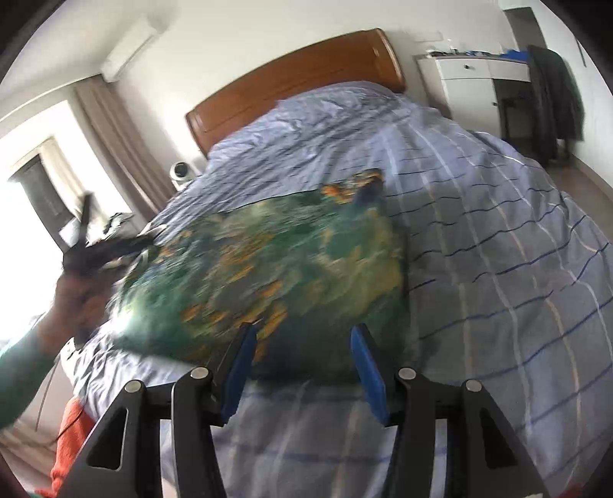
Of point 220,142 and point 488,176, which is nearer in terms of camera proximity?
point 488,176

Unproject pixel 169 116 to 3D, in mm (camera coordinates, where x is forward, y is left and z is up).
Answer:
(1708, 1286, 1456)

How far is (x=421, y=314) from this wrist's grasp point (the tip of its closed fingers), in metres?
0.087

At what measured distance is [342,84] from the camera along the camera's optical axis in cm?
115.0

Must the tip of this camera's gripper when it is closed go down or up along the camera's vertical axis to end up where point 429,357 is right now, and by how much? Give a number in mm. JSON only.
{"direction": "down", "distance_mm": 21}

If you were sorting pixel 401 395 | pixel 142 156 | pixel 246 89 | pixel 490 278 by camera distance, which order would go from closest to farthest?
pixel 401 395 < pixel 490 278 < pixel 246 89 < pixel 142 156

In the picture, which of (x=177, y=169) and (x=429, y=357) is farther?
(x=177, y=169)

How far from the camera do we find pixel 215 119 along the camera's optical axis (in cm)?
161.2

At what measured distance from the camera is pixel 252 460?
0.107 meters

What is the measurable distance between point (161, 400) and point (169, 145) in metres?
2.634

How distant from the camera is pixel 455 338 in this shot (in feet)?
0.411

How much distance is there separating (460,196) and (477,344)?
0.209 m

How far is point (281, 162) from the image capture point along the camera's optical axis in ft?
2.436

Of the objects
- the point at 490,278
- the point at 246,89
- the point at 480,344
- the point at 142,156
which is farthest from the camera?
the point at 142,156

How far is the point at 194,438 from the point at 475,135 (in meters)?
0.572

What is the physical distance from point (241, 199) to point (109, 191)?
7.460 ft

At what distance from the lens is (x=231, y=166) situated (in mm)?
1146

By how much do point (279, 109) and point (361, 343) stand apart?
1630 millimetres

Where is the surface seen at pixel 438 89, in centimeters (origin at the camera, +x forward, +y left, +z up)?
(106.2, -93.8, 120.2)

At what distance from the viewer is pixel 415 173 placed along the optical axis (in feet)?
1.089

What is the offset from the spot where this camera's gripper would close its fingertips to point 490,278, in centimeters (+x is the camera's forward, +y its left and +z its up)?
(2.3, -15.9, 2.5)

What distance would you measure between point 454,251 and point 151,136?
277.9 cm

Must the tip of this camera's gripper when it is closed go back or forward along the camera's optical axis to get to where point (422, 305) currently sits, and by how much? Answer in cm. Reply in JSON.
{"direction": "forward", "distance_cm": 2.7}

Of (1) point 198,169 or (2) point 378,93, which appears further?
(1) point 198,169

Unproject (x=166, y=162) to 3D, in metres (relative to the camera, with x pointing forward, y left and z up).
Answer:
(2.105, 1.471, 1.128)

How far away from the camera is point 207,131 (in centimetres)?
169.1

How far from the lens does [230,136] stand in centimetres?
151.7
